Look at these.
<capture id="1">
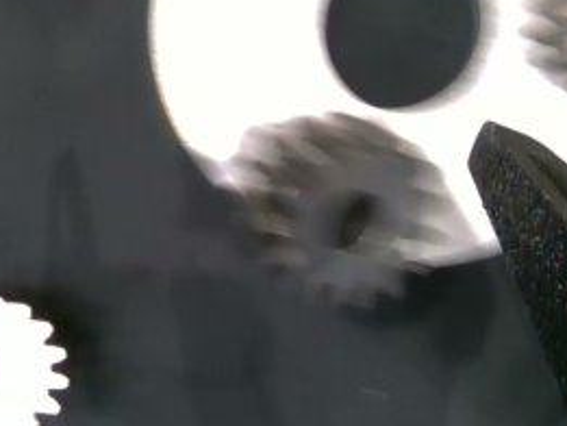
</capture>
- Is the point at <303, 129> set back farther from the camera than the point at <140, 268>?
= No.
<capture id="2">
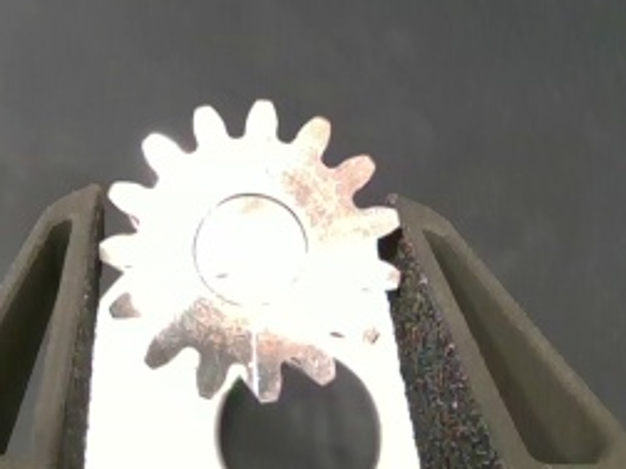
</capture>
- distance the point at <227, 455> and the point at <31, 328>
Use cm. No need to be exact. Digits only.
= 16
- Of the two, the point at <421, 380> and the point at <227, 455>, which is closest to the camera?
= point at <421, 380>
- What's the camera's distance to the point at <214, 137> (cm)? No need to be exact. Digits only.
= 11
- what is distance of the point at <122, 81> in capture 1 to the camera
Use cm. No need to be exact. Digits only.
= 21
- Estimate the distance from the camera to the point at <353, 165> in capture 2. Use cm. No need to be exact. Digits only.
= 11
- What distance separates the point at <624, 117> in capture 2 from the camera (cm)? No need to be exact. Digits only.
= 30
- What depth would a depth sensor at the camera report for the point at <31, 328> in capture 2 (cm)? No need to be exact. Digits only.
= 9
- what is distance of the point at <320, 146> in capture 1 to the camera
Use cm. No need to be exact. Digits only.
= 17
